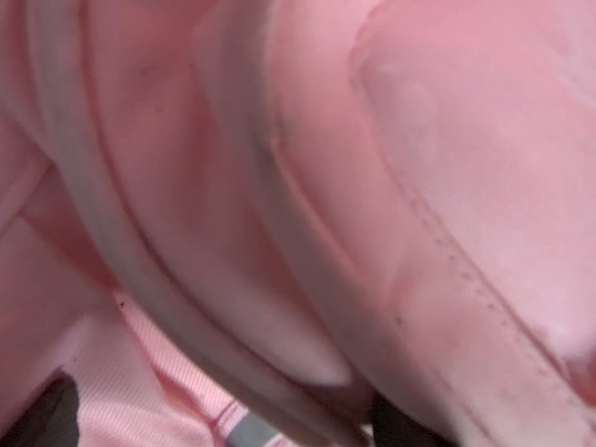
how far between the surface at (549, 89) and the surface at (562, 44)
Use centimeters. The surface at (549, 89) and the surface at (562, 44) are 0.7 cm apart.
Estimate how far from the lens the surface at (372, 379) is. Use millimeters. The estimated depth of the surface at (372, 379) from the camera is 91 mm.
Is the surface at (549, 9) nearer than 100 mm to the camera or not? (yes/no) yes
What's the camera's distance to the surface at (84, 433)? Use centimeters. The distance from the camera to the surface at (84, 433) is 9.9 cm.
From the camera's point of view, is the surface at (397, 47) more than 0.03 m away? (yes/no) yes
